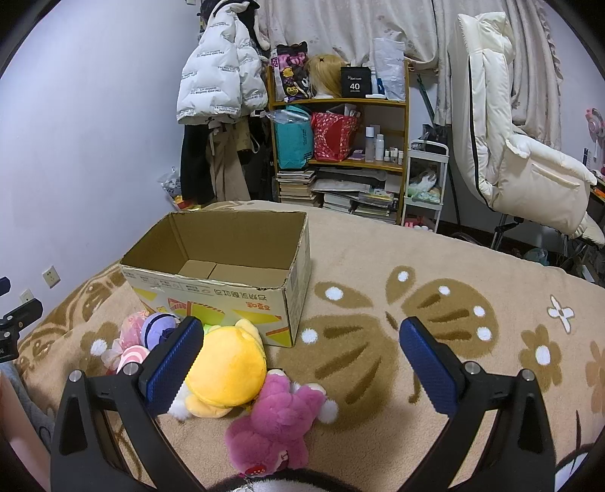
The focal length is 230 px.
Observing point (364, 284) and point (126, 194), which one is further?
point (126, 194)

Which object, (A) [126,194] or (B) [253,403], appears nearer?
(B) [253,403]

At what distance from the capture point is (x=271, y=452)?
0.474ft

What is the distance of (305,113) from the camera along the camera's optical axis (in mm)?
1029

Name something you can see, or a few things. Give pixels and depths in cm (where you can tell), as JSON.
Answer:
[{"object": "lilac plush", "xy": [159, 325], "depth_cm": 25.0}, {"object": "yellow plush", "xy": [226, 371], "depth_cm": 19.0}, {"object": "magenta plush", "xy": [275, 427], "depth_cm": 15.7}, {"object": "white chair", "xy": [510, 159]}, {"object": "wooden shelf", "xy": [360, 163], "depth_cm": 109.5}]

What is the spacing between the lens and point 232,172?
1221mm

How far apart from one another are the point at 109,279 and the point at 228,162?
971 millimetres

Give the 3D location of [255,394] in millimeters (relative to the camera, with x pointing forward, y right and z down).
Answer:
(195, -47, 139)

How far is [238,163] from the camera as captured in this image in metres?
1.198

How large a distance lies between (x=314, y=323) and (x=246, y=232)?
0.171 meters

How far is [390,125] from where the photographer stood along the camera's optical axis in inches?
43.19

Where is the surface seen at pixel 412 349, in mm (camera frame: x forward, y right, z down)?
(89, 48, 43)

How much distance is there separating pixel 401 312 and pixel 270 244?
0.224 m

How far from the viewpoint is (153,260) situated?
32.7 cm

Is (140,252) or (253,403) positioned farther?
(140,252)

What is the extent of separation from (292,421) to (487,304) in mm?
352

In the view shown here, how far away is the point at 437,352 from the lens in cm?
7.2

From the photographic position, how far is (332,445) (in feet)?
0.563
